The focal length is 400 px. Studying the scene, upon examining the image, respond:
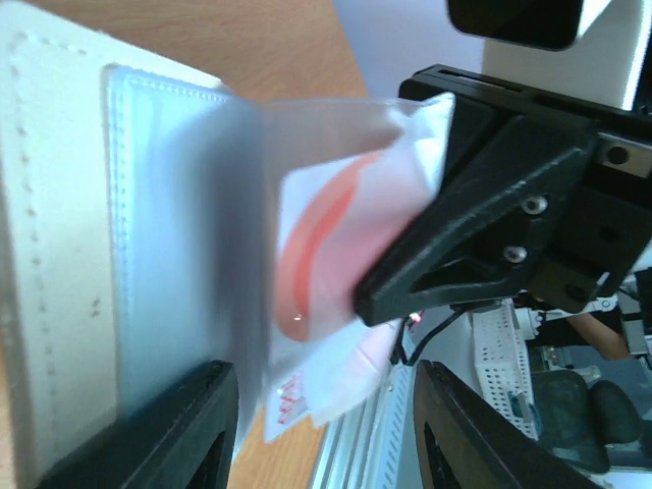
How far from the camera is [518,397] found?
2.499ft

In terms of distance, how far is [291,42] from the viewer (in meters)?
0.431

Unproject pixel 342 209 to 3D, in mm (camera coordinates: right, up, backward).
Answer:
(4, 7, -88)

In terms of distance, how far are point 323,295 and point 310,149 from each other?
3.5 cm

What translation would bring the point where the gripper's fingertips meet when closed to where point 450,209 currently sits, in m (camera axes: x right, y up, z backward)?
(0.035, 0.043, -0.015)

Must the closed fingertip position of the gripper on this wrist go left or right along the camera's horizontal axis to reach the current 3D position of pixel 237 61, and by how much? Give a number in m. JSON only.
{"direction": "left", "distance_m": 0.071}

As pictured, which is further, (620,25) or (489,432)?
(620,25)

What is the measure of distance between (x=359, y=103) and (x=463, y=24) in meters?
0.074

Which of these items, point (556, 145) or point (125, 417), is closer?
point (125, 417)

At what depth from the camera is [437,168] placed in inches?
4.19

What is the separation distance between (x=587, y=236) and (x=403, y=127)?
0.091 meters

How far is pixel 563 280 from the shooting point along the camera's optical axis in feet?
0.472

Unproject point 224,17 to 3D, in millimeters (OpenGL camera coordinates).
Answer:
(-81, 185, -327)

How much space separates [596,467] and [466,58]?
188.3cm

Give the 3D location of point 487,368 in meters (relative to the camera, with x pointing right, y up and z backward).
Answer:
(0.325, -0.250, -0.782)

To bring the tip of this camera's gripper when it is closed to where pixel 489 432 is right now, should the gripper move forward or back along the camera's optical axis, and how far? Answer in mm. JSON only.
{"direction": "back", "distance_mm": 35}

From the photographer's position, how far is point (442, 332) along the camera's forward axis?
2.228 feet

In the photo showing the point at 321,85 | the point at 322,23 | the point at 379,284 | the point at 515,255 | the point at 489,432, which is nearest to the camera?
the point at 489,432

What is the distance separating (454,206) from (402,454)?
389mm

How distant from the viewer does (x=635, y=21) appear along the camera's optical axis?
115mm

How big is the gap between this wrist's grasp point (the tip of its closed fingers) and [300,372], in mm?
11

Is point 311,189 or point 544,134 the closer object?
point 311,189

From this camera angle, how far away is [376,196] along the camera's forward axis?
94 mm

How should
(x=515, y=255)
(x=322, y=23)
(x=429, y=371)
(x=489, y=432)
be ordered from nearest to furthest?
(x=489, y=432), (x=429, y=371), (x=515, y=255), (x=322, y=23)

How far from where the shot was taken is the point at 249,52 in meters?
0.349

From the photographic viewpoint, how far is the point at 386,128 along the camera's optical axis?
89mm

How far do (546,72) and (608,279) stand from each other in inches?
3.03
